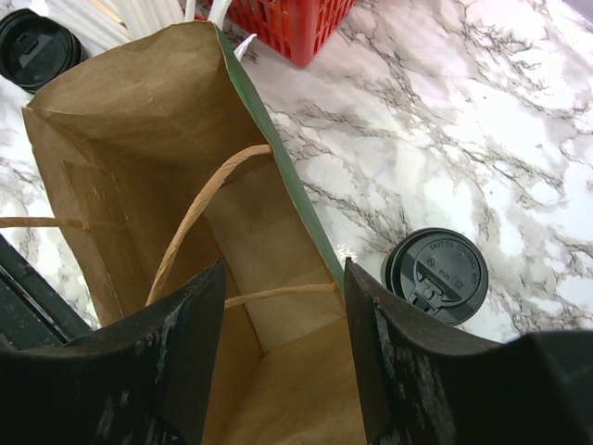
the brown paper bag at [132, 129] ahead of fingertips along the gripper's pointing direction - 10.8 cm
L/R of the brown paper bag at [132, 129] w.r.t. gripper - left
